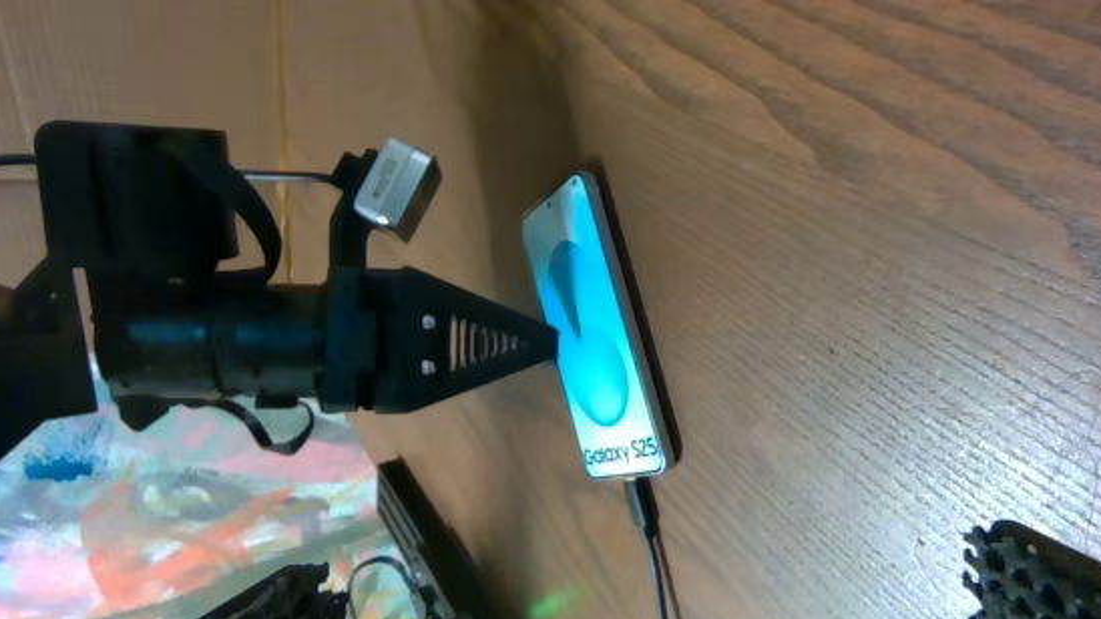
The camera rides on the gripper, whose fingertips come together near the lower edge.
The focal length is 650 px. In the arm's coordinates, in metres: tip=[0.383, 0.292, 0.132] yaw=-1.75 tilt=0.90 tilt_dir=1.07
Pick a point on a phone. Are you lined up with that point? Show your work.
Phone: at (607, 382)
Where the gripper would land if lowered straight down: (1008, 427)
Offset right in the picture ≈ -0.173 m
Offset up in the picture ≈ -0.015 m, ignoring height (the point only appears above the landing spot because of the viewpoint)
Picture right, in the arm's axes = (cos(yaw), sin(yaw)) = (cos(-1.75), sin(-1.75)) = (-0.178, -0.984)
Picture up, in the arm's axes = (-sin(yaw), cos(yaw)) = (0.984, -0.178)
Move = offset right × picture right + offset up × picture up = -0.173 × (-0.178, -0.984) + (-0.015) × (0.984, -0.178) = (0.016, 0.173) m
Target = tip + move = (0.383, 0.292) + (0.016, 0.173) = (0.399, 0.465) m
Length of the move = √(0.016² + 0.173²) = 0.174 m
Lined up (within 0.02 m)? 0.174 ≥ 0.02, so no
